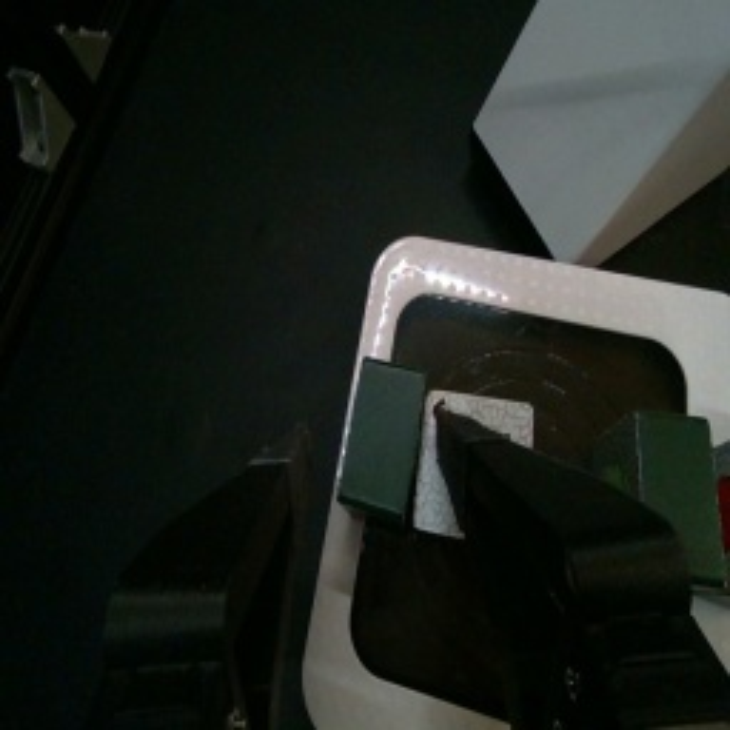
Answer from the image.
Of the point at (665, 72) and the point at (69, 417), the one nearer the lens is the point at (665, 72).
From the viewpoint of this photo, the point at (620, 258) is twenty-two centimetres away.
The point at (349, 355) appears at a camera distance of twenty-three centimetres.
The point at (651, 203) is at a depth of twenty centimetres.
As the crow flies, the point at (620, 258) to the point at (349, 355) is fourteen centimetres.
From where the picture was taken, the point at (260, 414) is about twenty-two centimetres away.
